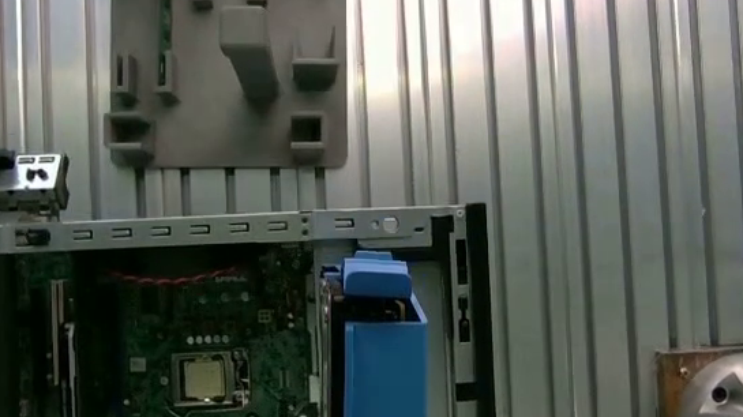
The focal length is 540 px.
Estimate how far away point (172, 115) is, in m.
0.468
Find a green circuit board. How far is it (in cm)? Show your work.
Location: (149, 361)
Endpoints: (21, 396), (309, 385)
Size in the image = √((309 - 21)² + (396 - 385)²) = 288 px
Actual size ≈ 24.1 cm
Depth = focal length · actual size / size in the image = 540 · 24.1 / 288 = 45.2 cm
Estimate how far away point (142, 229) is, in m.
0.303
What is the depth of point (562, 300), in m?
0.489
